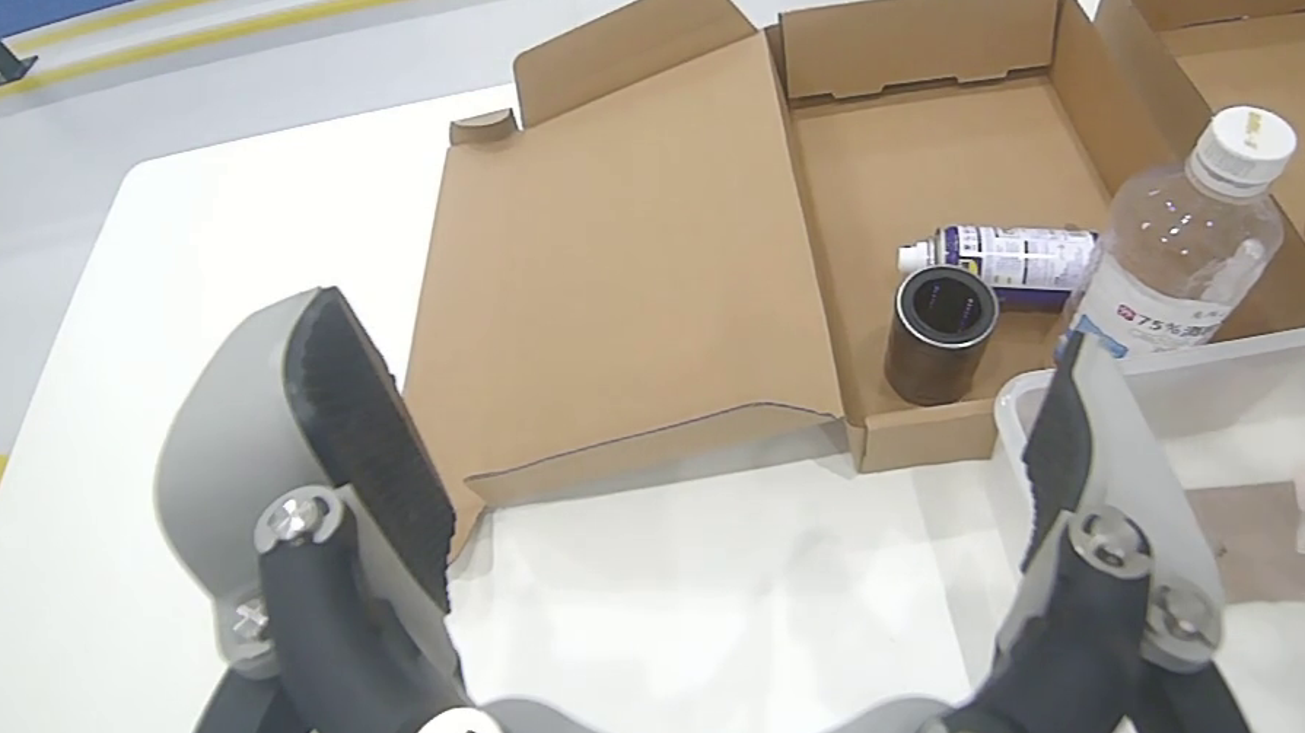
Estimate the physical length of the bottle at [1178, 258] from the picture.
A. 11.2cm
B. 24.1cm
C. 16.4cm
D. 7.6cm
A.
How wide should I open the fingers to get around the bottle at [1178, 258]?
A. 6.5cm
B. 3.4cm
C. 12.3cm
A.
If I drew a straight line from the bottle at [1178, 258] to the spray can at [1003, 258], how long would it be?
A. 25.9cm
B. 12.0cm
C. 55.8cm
B.
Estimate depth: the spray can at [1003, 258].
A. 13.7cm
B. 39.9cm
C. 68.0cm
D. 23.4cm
B.
